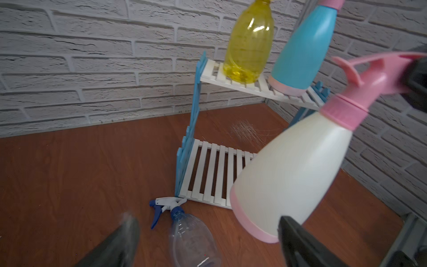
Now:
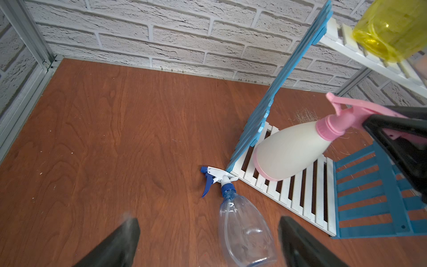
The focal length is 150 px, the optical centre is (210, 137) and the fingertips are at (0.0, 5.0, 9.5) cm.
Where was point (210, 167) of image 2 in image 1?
[158, 198]
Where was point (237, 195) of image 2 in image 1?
[185, 214]
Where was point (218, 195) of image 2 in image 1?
[169, 221]
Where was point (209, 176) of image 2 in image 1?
[158, 206]
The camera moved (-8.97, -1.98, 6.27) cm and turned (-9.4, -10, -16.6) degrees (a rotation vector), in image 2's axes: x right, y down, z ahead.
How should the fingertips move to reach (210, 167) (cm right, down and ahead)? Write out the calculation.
Match in image 1: (158, 198)
Lens distortion: small
Without the rotation = (158, 198) rotated by (9.4, 10, 16.6) degrees = (177, 157)
Parallax in x = 177 − 210 = -33 px
Pixels from centre = 177 − 210 = -33 px
Depth = (focal length × move right − pixels from centre × move ahead) ÷ parallax = (150 × (-8.97) − (-33) × 6.27) ÷ (-33) = (-1345.5 − (-206.91)) ÷ (-33) = -1138.59 ÷ (-33) = 34.5 cm
Right of the camera ≈ 0.1 cm
Down from the camera ≈ 6.5 cm
From the fingertips = (right, down, depth) − fingertips = (0.1, 6.5, 34.5) − (0.0, 5.0, 9.5) = (0.1, 1.5, 25.0) cm
Between the fingers? no
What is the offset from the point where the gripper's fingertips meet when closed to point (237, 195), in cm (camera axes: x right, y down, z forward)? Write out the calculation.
Match in image 1: (185, 214)
Lens distortion: small
Without the rotation = (185, 214) rotated by (9.4, 10, 16.6) degrees = (196, 178)
Parallax in x = 196 − 237 = -41 px
Pixels from centre = 196 − 210 = -14 px
Depth = (focal length × move right − pixels from centre × move ahead) ÷ parallax = (150 × (-8.97) − (-14) × 6.27) ÷ (-41) = (-1345.5 − (-87.78)) ÷ (-41) = -1257.72 ÷ (-41) = 30.7 cm
Right of the camera ≈ 5.6 cm
Down from the camera ≈ 11.0 cm
From the fingertips = (right, down, depth) − fingertips = (5.6, 11.0, 30.7) − (0.0, 5.0, 9.5) = (5.6, 6.0, 21.2) cm
Between the fingers? no
